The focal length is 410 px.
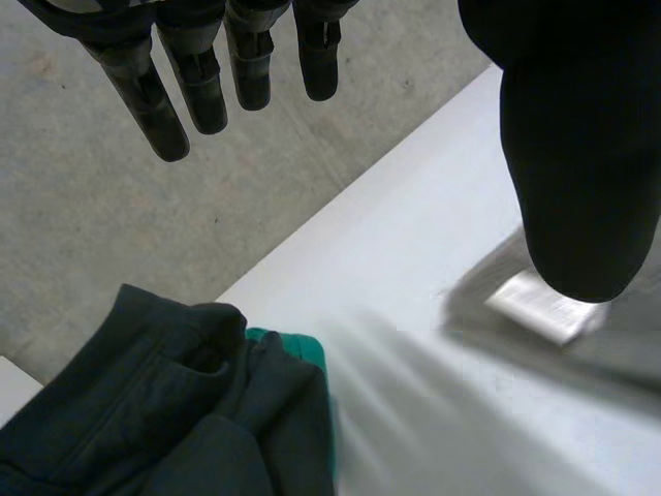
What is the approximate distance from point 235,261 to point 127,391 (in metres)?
0.472

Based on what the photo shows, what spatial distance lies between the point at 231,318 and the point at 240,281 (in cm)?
39.3

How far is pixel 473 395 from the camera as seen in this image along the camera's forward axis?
23.3 centimetres

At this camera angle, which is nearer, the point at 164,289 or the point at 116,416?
the point at 116,416

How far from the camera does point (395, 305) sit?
0.346 m

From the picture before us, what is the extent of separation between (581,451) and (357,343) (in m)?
0.180

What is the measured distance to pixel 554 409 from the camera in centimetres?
19.9

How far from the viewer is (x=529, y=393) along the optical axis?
0.702ft

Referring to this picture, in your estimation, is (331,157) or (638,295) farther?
(331,157)

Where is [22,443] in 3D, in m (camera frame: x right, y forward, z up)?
(-0.159, 0.207, -0.099)

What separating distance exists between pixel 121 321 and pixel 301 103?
1.772 feet

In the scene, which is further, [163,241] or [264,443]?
[163,241]

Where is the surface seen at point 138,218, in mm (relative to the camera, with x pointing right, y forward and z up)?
(-297, 622, 51)

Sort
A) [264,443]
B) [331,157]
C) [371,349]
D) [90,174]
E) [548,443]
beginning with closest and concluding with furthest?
[548,443] < [264,443] < [371,349] < [90,174] < [331,157]

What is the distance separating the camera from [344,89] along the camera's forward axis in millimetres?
699

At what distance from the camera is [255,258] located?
27.48 inches

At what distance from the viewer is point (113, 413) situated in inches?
8.64

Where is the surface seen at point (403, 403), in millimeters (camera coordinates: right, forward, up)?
(46, 259, -97)

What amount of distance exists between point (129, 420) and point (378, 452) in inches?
5.62

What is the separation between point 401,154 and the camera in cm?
68.4

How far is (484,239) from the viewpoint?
0.342 meters

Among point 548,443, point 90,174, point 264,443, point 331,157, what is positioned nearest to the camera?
point 548,443

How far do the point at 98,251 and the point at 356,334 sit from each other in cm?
46.4
